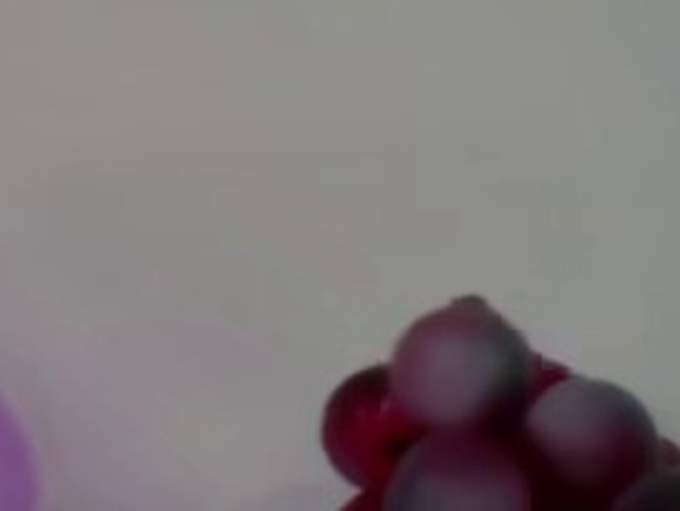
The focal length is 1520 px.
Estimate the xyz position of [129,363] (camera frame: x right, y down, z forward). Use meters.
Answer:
(-0.038, 0.020, 0.276)

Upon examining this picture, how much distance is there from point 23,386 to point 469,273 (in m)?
0.083

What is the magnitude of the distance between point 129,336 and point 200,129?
0.051 metres

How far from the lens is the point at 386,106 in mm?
304

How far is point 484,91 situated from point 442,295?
0.166ft

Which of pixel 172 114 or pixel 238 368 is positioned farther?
pixel 172 114

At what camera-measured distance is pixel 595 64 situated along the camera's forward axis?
11.86 inches

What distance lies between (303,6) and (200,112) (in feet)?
0.113

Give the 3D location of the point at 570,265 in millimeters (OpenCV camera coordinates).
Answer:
(41, 2, 272)

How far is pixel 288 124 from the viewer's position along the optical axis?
0.306 meters

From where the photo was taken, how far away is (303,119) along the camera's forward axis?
30.6 centimetres

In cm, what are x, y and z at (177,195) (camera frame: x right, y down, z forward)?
(-3.2, -1.2, 29.9)

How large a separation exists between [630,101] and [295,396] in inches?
3.48

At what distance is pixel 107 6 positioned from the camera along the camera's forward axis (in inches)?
13.28

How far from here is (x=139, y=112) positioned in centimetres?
31.5

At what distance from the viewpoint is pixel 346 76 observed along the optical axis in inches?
12.25

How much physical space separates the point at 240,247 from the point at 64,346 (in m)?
0.037

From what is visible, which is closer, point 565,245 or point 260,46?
point 565,245

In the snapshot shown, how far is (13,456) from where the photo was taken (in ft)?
0.743

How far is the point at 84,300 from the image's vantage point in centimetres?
28.7
